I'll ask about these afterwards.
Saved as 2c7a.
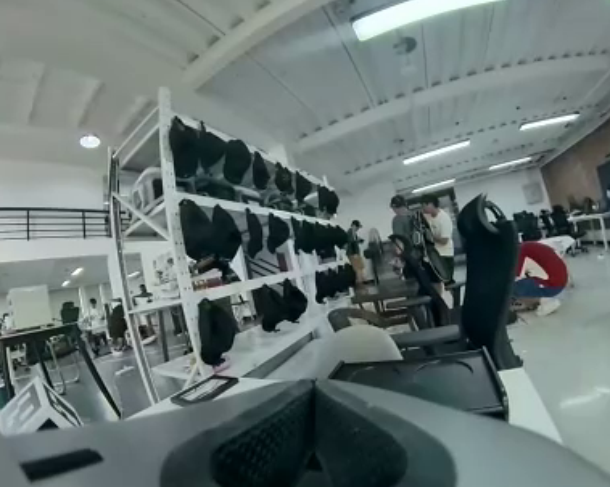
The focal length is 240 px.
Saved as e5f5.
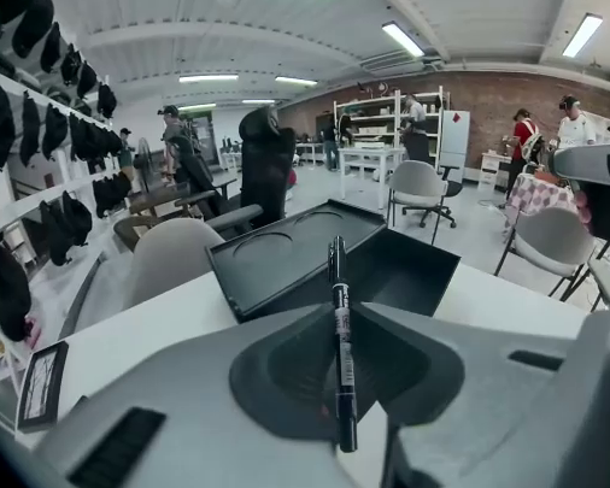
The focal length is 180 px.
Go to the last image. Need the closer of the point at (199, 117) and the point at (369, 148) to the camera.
the point at (369, 148)
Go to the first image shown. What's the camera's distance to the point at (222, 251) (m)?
1.03 meters
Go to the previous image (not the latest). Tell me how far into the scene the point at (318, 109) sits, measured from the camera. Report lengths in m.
2.76 meters
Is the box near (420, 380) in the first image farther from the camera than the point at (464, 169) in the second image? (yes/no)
no
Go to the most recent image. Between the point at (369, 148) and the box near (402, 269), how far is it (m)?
2.34 meters
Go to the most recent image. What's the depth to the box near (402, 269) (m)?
0.26 meters
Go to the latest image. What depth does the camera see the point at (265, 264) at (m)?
0.22 meters
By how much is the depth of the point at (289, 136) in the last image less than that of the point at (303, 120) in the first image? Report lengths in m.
2.17 meters
